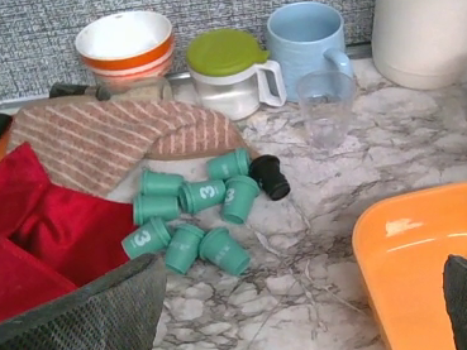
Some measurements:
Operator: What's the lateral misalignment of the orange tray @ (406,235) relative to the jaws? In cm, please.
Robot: right: 10.1 centimeters
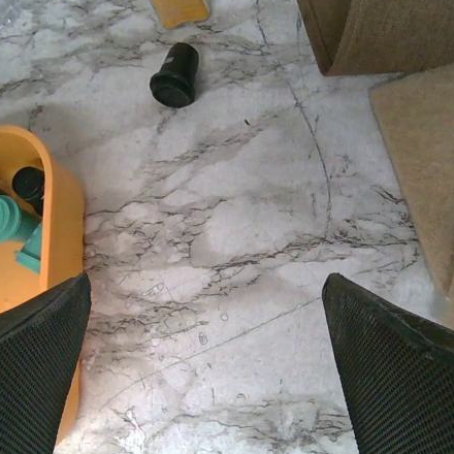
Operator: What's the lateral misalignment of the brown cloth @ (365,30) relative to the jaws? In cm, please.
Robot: right: 10.5 centimeters
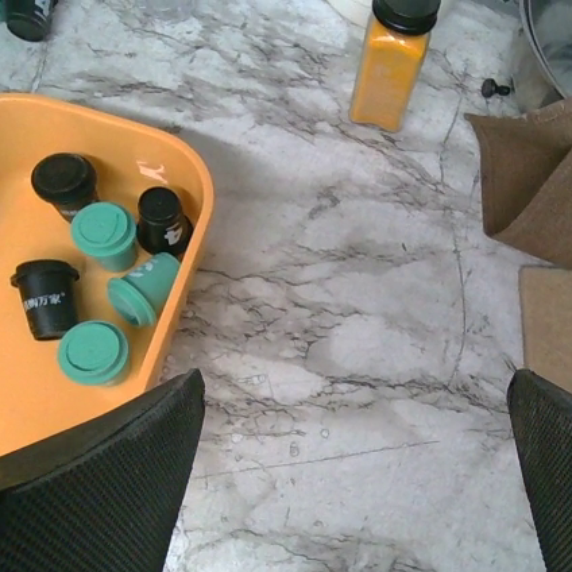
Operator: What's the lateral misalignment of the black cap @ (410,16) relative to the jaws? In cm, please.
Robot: right: 3.4 centimeters
